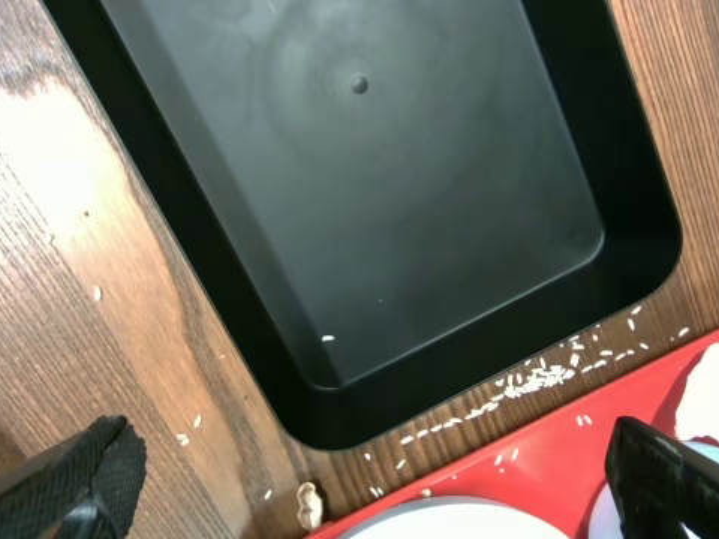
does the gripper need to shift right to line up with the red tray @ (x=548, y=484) yes
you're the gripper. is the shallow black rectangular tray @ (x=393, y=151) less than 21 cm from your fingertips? yes
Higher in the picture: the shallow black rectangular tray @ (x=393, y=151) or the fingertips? the shallow black rectangular tray @ (x=393, y=151)
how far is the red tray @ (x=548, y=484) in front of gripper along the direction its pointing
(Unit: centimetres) 11.4
